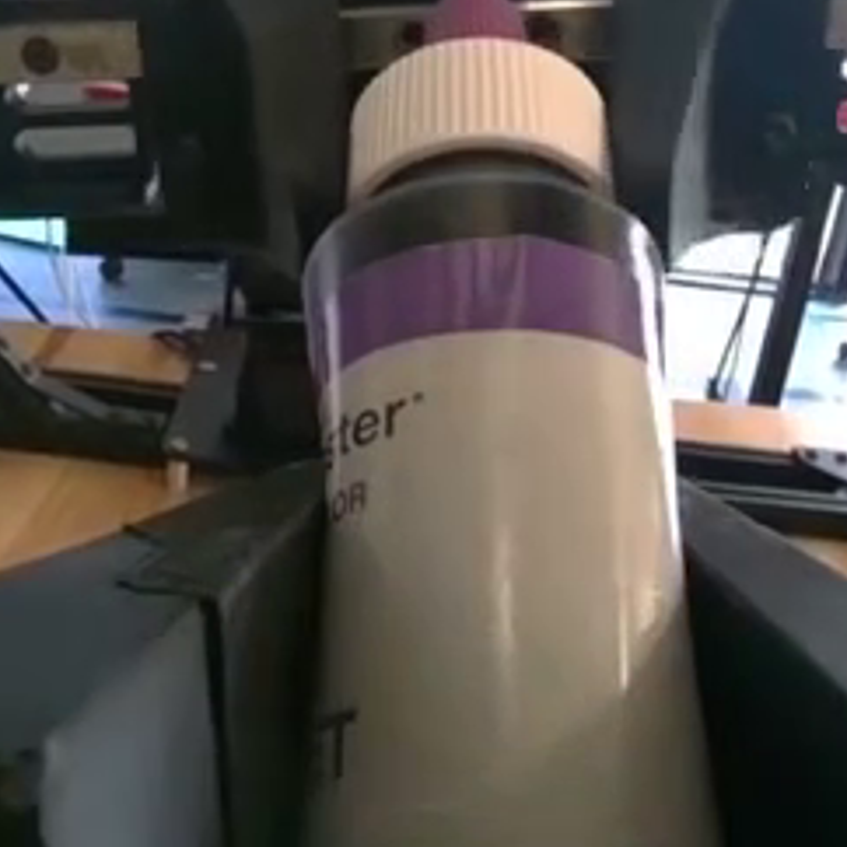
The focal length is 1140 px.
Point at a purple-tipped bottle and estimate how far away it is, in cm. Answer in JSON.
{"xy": [512, 768], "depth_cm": 7.5}
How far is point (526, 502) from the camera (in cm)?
8.1
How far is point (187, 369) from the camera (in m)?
0.74
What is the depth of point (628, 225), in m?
0.10
